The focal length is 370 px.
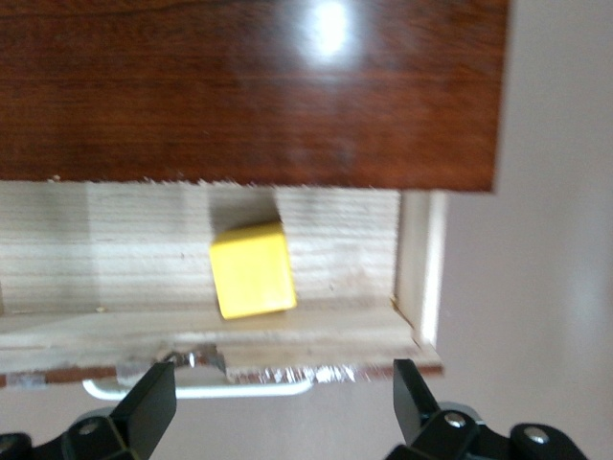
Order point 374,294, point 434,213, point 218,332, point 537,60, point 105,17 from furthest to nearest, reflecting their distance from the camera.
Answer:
1. point 537,60
2. point 374,294
3. point 218,332
4. point 434,213
5. point 105,17

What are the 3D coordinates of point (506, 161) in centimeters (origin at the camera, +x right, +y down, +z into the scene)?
(22.7, -8.0, 42.3)

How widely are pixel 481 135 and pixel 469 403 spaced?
0.39 m

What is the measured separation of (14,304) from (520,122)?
51.6 centimetres

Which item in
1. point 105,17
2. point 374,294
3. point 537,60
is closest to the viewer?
point 105,17

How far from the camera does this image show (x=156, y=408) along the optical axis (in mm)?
131

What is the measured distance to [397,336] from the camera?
267mm

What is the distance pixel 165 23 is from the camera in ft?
0.58

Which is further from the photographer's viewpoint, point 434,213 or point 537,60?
point 537,60

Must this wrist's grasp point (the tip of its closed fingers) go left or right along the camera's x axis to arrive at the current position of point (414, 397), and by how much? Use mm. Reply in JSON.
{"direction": "right", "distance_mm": 45}

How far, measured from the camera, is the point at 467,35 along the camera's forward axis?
0.19m

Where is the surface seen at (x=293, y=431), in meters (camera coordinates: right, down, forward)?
(-0.018, 0.241, 0.443)

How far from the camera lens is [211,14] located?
17.9cm

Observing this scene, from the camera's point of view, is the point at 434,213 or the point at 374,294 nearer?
the point at 434,213

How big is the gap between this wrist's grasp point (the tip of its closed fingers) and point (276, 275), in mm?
103

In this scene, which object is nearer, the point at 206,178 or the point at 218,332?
the point at 206,178

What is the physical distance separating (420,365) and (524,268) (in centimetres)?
28.1

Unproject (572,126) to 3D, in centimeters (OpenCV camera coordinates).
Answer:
(30.5, -12.1, 42.5)

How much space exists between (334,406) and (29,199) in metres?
0.38

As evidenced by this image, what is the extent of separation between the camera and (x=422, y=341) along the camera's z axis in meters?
0.26

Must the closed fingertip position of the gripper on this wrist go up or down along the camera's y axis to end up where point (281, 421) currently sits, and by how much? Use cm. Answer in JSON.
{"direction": "down", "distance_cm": 16.7}

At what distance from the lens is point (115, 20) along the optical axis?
0.575 feet

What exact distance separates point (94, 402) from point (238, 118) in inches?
15.36

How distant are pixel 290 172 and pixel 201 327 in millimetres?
143

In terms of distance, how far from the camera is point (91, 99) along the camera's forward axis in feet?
0.59

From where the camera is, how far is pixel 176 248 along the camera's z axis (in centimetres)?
28.3

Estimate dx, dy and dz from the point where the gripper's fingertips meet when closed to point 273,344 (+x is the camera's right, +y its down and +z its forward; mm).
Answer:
(-14, 19, 95)
